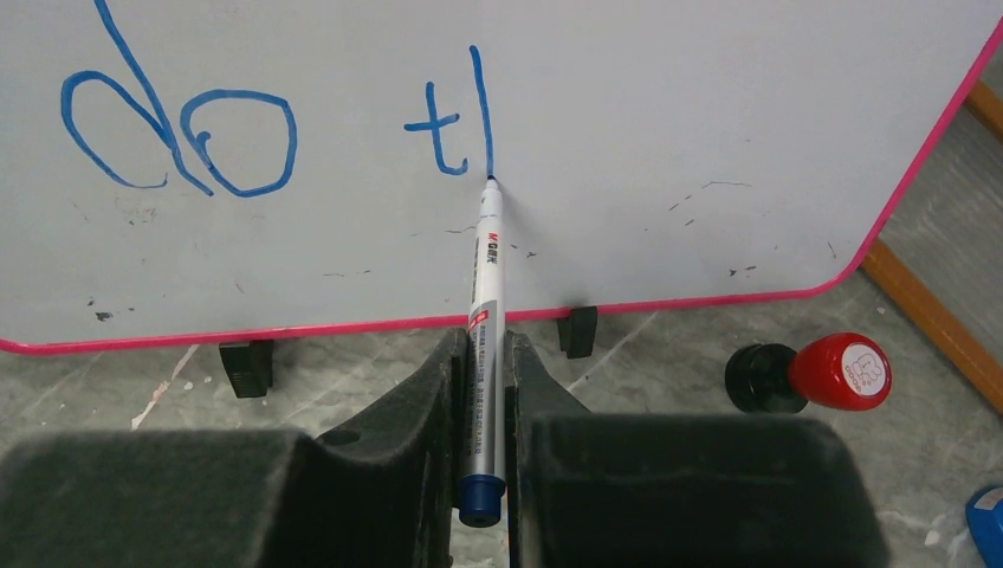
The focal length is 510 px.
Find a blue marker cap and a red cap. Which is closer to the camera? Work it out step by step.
Blue marker cap: at (481, 488), depth ≈ 10.2 cm
Red cap: at (841, 369), depth ≈ 22.4 cm
Compare the depths: 10.2 < 22.4
Closer: blue marker cap
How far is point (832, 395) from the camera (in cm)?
22.9
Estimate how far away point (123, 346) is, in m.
0.222
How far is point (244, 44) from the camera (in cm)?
15.9
